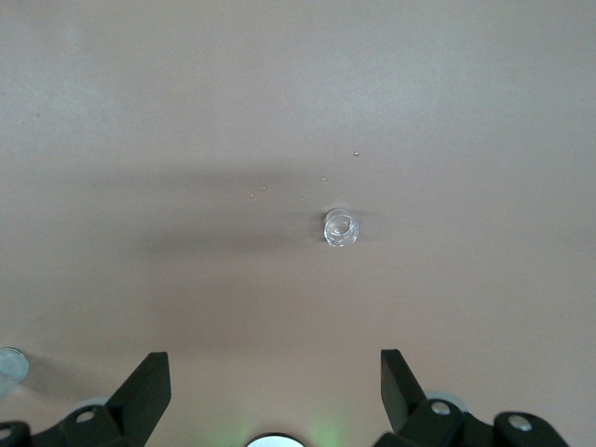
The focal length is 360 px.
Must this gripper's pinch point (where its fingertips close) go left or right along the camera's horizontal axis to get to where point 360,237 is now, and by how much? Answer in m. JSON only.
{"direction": "right", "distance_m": 0.112}

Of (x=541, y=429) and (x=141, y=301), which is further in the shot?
(x=141, y=301)

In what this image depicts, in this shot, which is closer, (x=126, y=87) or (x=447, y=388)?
(x=126, y=87)

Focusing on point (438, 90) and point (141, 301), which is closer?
point (438, 90)

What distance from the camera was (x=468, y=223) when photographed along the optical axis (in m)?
0.593

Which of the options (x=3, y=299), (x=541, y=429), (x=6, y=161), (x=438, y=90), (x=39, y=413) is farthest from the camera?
(x=39, y=413)

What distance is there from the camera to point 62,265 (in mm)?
631

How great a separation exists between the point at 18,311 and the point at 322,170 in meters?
0.612

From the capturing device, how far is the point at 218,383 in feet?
2.249

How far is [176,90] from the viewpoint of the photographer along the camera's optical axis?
0.550 meters

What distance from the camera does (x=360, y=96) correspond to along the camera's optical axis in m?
0.546

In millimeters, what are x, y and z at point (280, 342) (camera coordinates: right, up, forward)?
(-35, -215, 659)

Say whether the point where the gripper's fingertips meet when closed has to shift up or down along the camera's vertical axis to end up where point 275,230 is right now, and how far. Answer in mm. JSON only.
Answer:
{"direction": "up", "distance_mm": 51}

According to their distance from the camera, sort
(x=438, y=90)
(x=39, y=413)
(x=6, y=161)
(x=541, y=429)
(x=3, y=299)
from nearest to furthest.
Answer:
1. (x=541, y=429)
2. (x=438, y=90)
3. (x=6, y=161)
4. (x=3, y=299)
5. (x=39, y=413)

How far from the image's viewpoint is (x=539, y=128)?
55.2cm

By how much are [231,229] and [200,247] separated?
0.063 m

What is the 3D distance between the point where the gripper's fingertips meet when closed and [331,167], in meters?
0.442

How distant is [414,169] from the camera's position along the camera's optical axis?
1.879ft

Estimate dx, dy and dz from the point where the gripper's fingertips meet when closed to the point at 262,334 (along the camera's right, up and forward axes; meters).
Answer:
(-0.058, -0.140, 0.492)

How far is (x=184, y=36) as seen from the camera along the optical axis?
1.739 ft

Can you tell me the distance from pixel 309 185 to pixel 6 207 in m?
0.514

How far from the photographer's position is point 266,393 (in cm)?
68.9

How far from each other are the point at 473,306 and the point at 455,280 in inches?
2.43

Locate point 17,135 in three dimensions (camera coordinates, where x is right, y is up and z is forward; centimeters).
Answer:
(-45.5, 14.4, 57.4)

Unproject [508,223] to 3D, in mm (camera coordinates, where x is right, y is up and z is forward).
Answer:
(345, 3, 591)

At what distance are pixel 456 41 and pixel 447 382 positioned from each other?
58.6 cm

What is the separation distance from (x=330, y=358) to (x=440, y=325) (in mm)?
209
